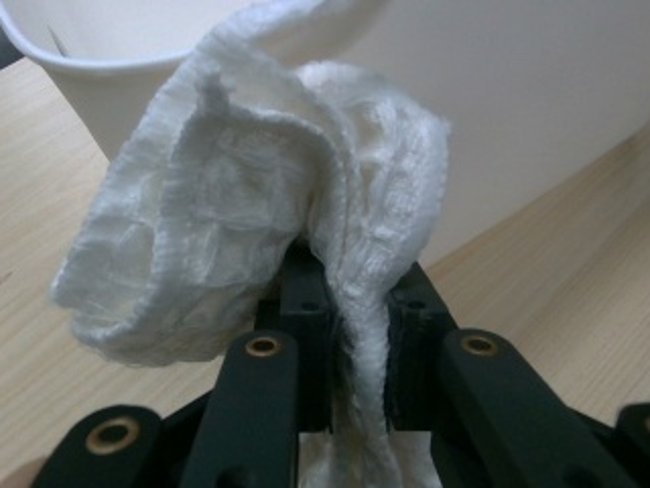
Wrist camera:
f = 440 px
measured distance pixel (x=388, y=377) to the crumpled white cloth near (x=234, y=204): 45mm
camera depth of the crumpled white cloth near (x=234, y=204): 88mm
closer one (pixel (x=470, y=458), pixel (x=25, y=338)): Pixel (x=470, y=458)
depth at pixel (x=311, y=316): 78mm
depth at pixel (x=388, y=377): 83mm
